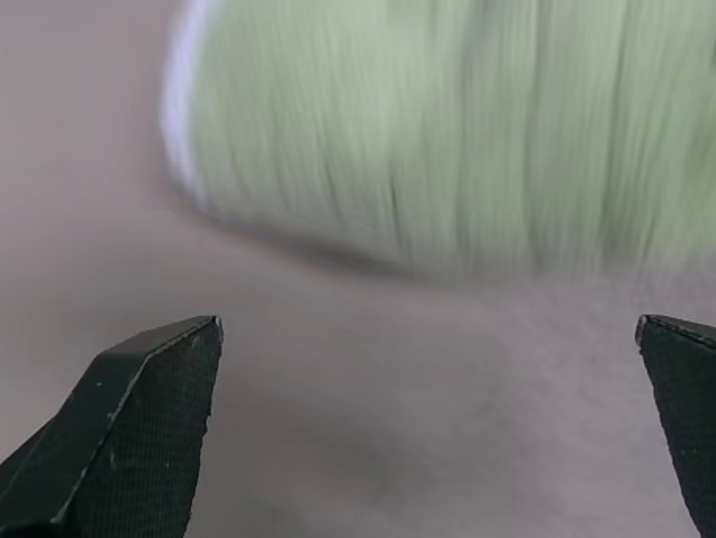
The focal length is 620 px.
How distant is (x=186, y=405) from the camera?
0.088 m

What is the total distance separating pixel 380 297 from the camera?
155 mm

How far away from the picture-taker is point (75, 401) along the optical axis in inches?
2.68

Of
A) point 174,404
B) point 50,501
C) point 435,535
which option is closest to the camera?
point 50,501

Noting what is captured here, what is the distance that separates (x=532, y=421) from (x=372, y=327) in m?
0.044

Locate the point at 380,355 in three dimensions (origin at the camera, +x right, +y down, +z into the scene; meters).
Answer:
(0.005, 0.021, 0.148)

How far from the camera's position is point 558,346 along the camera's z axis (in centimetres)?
15.5

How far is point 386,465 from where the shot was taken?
13.2cm

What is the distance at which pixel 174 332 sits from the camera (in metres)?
0.092

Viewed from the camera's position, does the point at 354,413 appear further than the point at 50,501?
Yes

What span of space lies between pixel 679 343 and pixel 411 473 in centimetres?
6.5

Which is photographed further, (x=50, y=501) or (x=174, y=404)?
(x=174, y=404)

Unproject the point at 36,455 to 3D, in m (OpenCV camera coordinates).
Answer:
(-0.033, 0.019, 0.062)

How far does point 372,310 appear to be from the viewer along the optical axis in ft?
0.503

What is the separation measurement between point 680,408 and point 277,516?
7.7cm

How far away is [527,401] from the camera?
0.481 feet

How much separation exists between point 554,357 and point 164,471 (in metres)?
0.106

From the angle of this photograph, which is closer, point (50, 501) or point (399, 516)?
point (50, 501)

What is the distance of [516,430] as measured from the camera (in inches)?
5.58

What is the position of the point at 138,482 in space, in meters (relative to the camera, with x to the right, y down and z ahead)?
(-0.025, 0.025, 0.070)

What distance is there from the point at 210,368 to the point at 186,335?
11 mm

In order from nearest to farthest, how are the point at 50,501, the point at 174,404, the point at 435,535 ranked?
the point at 50,501
the point at 174,404
the point at 435,535
